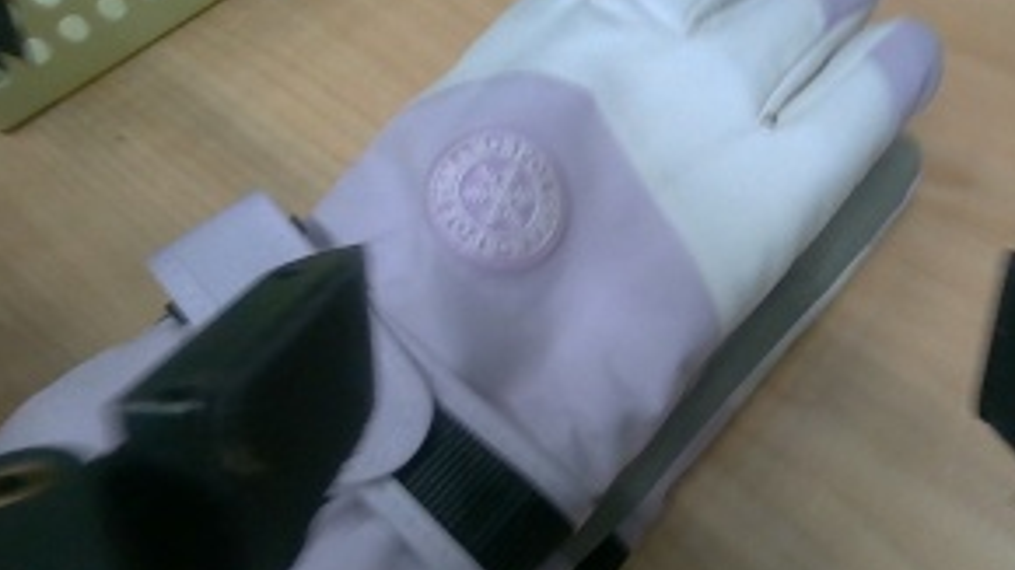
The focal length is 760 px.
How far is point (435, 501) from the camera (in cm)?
12.7
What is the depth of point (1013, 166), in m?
0.240
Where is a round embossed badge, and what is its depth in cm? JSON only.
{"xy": [498, 197], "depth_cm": 15.1}
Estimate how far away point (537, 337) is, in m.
0.148
